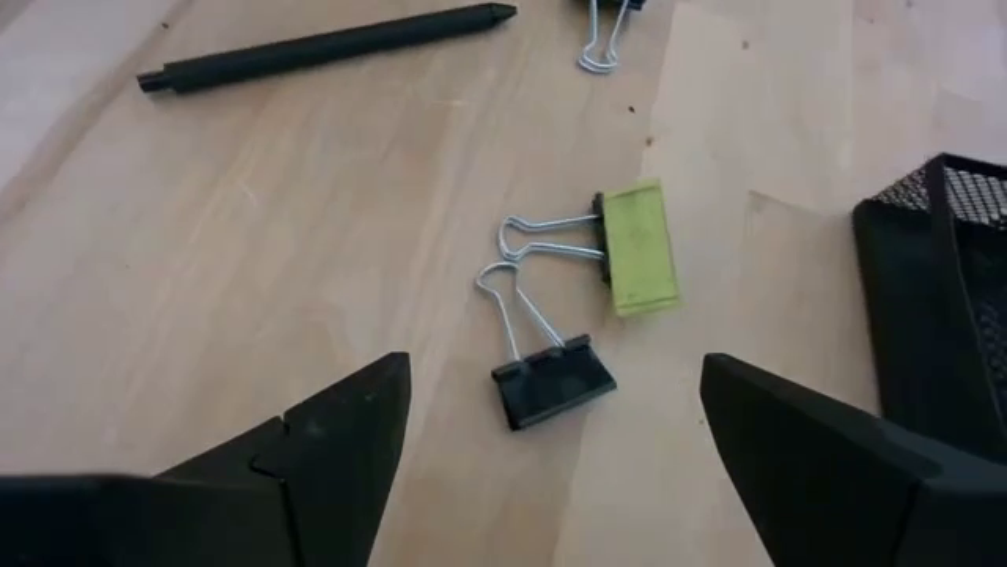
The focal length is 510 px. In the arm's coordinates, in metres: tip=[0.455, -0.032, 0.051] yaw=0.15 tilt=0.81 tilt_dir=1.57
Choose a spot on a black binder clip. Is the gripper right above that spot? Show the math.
Black binder clip: at (551, 383)
Going straight down, the gripper lands at: (518, 414)
Offset right in the image ≈ 0.009 m
Offset up in the image ≈ 0.009 m
Image right, in the arm's axes = (cos(yaw), sin(yaw)) = (cos(0.15), sin(0.15)) = (0.989, 0.149)
Image up, in the arm's axes = (-sin(yaw), cos(yaw)) = (-0.149, 0.989)
Move = offset right * image right + offset up * image up = 0.009 * (0.989, 0.149) + 0.009 * (-0.149, 0.989) = (0.008, 0.010) m
Target = tip + move = (0.455, -0.032) + (0.008, 0.010) = (0.463, -0.022) m
Length of the move = sqrt(0.008^2 + 0.010^2) = 0.013 m
Lined up (within 0.02 m)? 0.013 < 0.02, so yes
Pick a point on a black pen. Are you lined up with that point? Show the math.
Black pen: at (323, 46)
Going straight down, the gripper lands at: (518, 414)
Offset right in the image ≈ -0.075 m
Offset up in the image ≈ 0.133 m
Image right, in the arm's axes = (cos(yaw), sin(yaw)) = (cos(0.15), sin(0.15)) = (0.989, 0.149)
Image up, in the arm's axes = (-sin(yaw), cos(yaw)) = (-0.149, 0.989)
Move = offset right * image right + offset up * image up = -0.075 * (0.989, 0.149) + 0.133 * (-0.149, 0.989) = (-0.094, 0.120) m
Target = tip + move = (0.455, -0.032) + (-0.094, 0.120) = (0.361, 0.088) m
Length of the move = sqrt((-0.094)^2 + 0.120^2) = 0.152 m
Lined up (within 0.02 m)? 0.152 >= 0.02, so no
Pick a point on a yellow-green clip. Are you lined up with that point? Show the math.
Yellow-green clip: at (642, 246)
Going straight down, the gripper lands at: (518, 414)
Offset right in the image ≈ 0.039 m
Offset up in the image ≈ 0.053 m
Image right, in the arm's axes = (cos(yaw), sin(yaw)) = (cos(0.15), sin(0.15)) = (0.989, 0.149)
Image up, in the arm's axes = (-sin(yaw), cos(yaw)) = (-0.149, 0.989)
Move = offset right * image right + offset up * image up = 0.039 * (0.989, 0.149) + 0.053 * (-0.149, 0.989) = (0.031, 0.058) m
Target = tip + move = (0.455, -0.032) + (0.031, 0.058) = (0.486, 0.026) m
Length of the move = sqrt(0.031^2 + 0.058^2) = 0.066 m
Lined up (within 0.02 m)? 0.066 >= 0.02, so no
